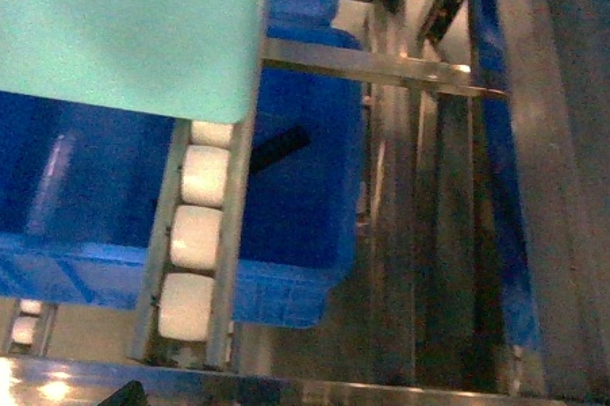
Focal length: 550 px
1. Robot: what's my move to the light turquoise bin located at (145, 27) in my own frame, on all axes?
Looks like 9.0 cm to the left, 4.7 cm up and 17.6 cm forward.
